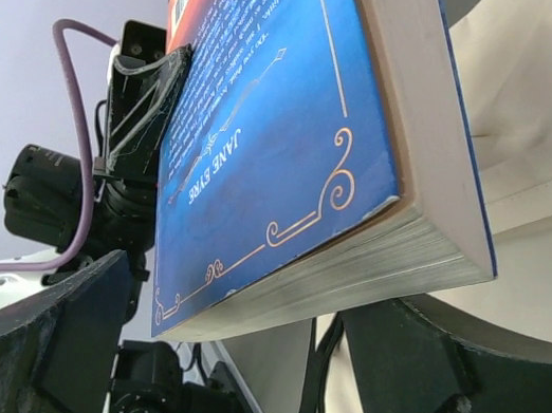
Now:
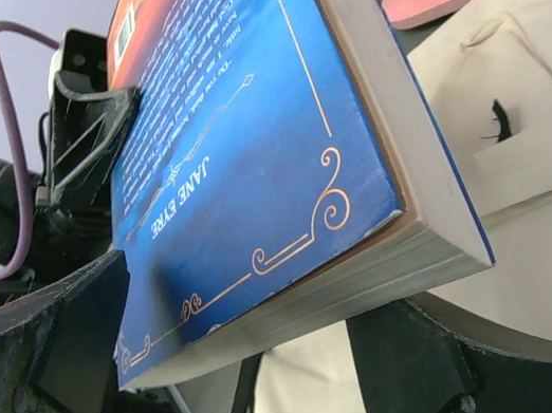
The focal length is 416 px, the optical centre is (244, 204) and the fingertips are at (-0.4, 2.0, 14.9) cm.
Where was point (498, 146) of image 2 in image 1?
out of view
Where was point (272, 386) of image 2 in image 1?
[341, 389]
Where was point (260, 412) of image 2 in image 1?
out of view
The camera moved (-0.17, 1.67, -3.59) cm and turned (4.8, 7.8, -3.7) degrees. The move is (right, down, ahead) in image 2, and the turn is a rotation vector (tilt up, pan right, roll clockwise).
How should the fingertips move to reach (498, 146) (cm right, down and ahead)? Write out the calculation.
Same point in image 1: out of view, so can't triangulate
Depth by eye ≈ 25.7 cm
Right of the camera ≈ 15.9 cm
Down from the camera ≈ -3.6 cm
Offset = (right, down, depth) - fingertips = (15.9, -3.6, 25.7) - (-0.4, 2.0, 14.9) = (16.3, -5.6, 10.8) cm
Between the fingers? no
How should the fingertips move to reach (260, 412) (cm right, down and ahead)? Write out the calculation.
Same point in image 1: out of view, so can't triangulate
Depth by eye ≈ 30.0 cm
Right of the camera ≈ 1.2 cm
Down from the camera ≈ 15.2 cm
Offset = (right, down, depth) - fingertips = (1.2, 15.2, 30.0) - (-0.4, 2.0, 14.9) = (1.6, 13.2, 15.1) cm
Between the fingers? no
